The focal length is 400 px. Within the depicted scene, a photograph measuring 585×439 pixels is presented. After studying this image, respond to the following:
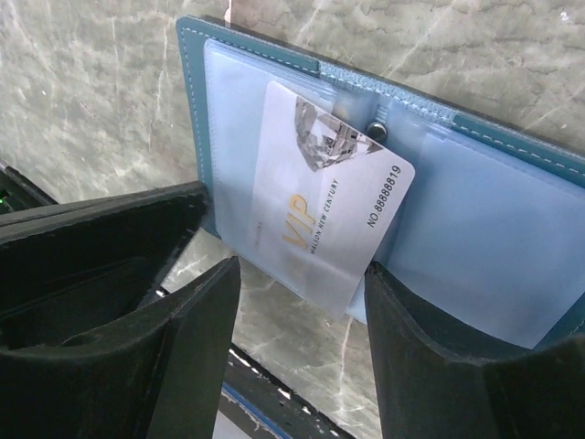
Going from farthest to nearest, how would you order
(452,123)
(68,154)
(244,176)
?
(68,154) > (244,176) > (452,123)

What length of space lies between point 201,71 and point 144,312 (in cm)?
9.1

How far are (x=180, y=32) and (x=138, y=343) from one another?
119 millimetres

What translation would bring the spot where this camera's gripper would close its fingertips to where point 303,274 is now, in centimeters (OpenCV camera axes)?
(0.2, 0.5, 1.7)

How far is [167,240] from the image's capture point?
16.1 cm

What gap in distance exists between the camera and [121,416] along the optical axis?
0.062m

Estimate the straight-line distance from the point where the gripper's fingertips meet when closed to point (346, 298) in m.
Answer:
0.024

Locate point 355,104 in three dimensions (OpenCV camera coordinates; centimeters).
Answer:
(1.8, -3.4, 11.5)

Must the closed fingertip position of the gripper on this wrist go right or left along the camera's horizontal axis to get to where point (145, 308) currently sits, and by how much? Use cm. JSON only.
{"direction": "left", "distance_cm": 3.8}

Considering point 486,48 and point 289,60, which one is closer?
point 486,48

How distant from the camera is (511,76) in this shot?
9.3 centimetres

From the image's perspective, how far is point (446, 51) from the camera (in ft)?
0.325

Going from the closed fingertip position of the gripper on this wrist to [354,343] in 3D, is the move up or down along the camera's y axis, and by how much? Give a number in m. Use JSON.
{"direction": "down", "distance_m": 0.042}

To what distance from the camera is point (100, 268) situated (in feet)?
0.489

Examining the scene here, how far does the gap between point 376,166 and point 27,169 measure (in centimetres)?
34.3

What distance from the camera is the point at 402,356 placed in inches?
3.08

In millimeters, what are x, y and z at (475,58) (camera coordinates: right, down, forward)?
(46, -40, 96)

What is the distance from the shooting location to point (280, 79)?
12.3cm

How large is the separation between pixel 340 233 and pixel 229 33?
0.251 ft

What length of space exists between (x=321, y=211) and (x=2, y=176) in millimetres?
375

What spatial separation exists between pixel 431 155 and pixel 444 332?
0.167ft

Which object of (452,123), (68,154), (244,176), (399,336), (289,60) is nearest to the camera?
(399,336)

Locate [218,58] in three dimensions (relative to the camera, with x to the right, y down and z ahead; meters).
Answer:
(-0.025, -0.054, 0.134)

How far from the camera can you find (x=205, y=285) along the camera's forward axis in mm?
113

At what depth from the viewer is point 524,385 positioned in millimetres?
39

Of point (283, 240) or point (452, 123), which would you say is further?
point (283, 240)

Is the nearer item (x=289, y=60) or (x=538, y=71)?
(x=538, y=71)
